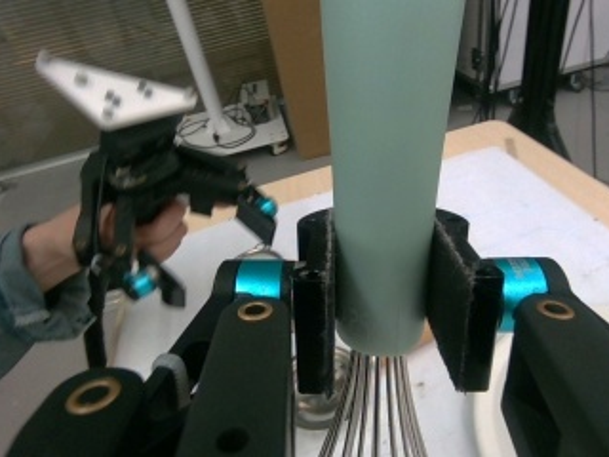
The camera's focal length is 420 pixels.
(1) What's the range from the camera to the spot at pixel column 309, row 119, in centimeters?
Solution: approximately 188.9cm
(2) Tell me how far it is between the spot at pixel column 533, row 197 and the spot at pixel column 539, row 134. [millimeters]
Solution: approximately 1009mm
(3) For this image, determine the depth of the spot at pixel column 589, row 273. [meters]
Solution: approximately 0.358m
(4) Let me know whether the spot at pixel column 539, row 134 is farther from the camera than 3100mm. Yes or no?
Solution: no
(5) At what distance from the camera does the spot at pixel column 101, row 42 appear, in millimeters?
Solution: approximately 2276mm
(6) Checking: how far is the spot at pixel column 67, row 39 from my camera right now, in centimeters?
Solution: approximately 224.5cm
